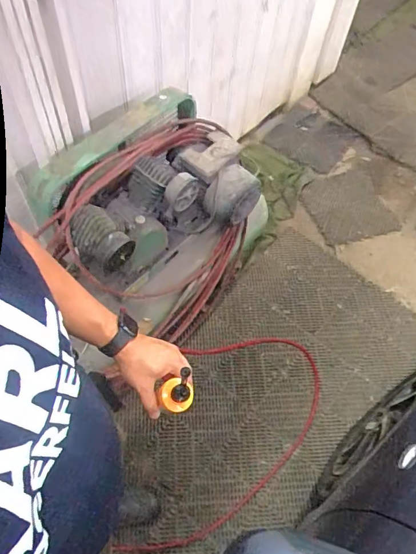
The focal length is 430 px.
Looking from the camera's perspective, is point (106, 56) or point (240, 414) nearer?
point (106, 56)

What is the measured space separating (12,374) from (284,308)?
1605 millimetres

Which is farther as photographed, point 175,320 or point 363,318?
point 363,318

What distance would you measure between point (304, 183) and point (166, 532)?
1.64 meters

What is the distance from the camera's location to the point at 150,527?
1391 mm

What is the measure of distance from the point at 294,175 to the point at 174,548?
5.564ft

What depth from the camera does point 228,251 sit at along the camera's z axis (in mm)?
1557

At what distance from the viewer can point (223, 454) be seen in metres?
1.54

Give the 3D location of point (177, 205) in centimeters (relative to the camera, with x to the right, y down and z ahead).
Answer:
(-8.5, -19.7, 119.4)

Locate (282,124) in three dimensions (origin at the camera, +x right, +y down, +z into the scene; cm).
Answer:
(41.7, -85.9, 242.8)

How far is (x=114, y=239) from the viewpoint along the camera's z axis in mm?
1031

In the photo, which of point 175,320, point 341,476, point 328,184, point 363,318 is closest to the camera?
point 341,476

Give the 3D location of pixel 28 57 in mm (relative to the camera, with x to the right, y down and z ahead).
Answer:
(-408, -497, 977)

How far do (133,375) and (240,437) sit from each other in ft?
3.43

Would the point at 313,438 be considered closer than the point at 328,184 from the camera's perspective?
Yes

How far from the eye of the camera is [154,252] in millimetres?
1267

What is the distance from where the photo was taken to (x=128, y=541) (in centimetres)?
136.3

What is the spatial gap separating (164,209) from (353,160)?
1520 millimetres

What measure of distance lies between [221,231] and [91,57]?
65.8 cm

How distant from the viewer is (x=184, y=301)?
1.45m

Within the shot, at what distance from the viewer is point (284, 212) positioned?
2128 millimetres

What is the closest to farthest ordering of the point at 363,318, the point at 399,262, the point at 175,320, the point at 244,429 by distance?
the point at 175,320
the point at 244,429
the point at 363,318
the point at 399,262

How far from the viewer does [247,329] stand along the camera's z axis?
1.81 meters
